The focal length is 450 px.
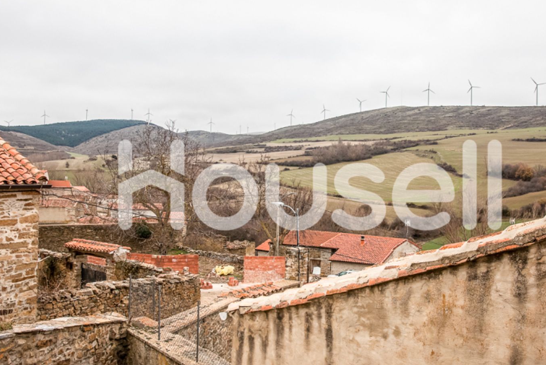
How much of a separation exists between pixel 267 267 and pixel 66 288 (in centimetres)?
715

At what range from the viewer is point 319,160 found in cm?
7414

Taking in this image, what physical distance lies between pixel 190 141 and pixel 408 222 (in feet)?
79.9

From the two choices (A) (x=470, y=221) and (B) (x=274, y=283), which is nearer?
(B) (x=274, y=283)

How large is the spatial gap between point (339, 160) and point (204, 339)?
67.3 m

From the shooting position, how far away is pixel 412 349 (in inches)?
173

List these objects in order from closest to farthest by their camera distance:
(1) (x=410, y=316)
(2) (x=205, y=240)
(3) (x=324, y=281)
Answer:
(1) (x=410, y=316)
(3) (x=324, y=281)
(2) (x=205, y=240)

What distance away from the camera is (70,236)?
80.6 feet

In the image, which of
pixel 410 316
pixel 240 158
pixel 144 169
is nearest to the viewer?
pixel 410 316

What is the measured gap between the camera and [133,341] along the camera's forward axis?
926 cm

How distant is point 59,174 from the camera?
64.6 m

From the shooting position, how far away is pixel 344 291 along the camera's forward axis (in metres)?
4.96

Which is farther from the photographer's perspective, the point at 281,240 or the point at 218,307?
the point at 281,240

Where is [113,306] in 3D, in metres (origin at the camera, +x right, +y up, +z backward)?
(-4.21, -3.30, -12.40)

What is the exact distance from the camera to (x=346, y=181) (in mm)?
62929

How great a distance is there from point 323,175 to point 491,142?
1256 inches

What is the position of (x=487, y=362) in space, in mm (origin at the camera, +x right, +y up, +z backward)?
(1917, -1607, -3890)

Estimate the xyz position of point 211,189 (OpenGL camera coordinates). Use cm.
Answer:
(-447, -51, -3385)

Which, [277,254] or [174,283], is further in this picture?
[277,254]

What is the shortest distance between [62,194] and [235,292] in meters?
37.1

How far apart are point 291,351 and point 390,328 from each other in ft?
4.78

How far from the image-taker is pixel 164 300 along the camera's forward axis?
13.0 meters

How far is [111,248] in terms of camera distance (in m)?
16.6
